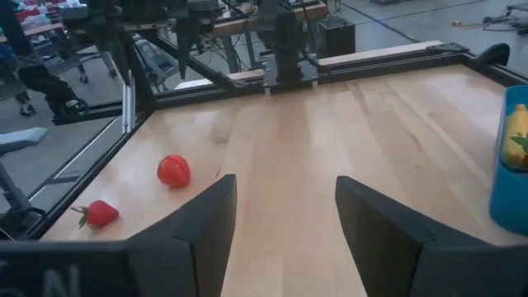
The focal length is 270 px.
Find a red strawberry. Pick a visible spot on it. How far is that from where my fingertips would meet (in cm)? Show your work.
Where the fingertips would meet: pixel (288, 193), depth: about 10.9 cm
Red strawberry: pixel (100, 214), depth: about 34.8 cm
Forward = object depth - fingertip depth = 34.8 - 10.9 = 23.9 cm
Right of the fingertips: about -22.4 cm
Down from the fingertips: about 6.8 cm
Distance = sqrt(forward^2 + right^2 + down^2) = sqrt(23.9^2 + (-22.4)^2 + 6.8^2) = 33.5 cm
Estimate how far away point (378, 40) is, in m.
3.39
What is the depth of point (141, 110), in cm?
67.8
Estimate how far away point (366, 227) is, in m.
0.08
